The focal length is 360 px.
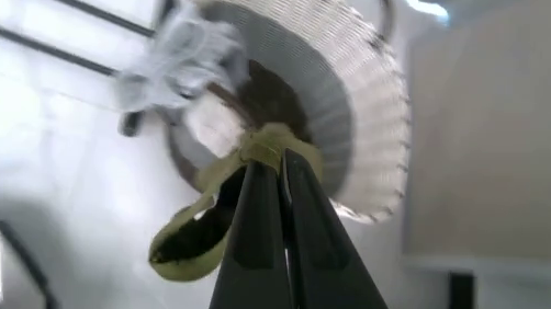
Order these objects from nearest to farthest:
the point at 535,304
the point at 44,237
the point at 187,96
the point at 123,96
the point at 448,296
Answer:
1. the point at 187,96
2. the point at 123,96
3. the point at 44,237
4. the point at 535,304
5. the point at 448,296

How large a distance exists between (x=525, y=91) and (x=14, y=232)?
1.303 metres

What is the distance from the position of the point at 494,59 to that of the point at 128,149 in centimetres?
106.2

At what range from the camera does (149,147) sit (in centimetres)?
87.7

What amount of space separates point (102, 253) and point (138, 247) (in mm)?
82

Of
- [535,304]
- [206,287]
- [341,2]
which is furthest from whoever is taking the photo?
[535,304]

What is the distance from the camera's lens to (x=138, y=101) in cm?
52.0

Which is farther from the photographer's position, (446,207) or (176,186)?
(446,207)

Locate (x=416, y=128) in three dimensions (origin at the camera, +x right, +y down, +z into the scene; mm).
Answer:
(467, -85, 1233)

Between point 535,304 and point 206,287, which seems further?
point 535,304

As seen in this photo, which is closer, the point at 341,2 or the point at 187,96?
the point at 187,96

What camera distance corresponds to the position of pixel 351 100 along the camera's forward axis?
0.758 m

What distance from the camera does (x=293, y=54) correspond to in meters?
0.795

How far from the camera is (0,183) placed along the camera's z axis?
0.722 meters

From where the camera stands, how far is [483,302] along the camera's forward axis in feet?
3.609

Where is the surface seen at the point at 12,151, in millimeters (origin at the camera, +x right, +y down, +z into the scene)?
(-587, -7, 743)

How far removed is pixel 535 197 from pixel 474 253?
7.92 inches

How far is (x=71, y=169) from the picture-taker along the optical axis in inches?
31.06

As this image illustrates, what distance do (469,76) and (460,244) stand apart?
51.7 cm

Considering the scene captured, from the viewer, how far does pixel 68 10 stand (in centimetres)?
85.5

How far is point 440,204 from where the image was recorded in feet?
3.590

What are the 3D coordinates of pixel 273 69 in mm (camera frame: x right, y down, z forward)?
(-7, -205, 872)

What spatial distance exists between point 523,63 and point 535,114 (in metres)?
0.161
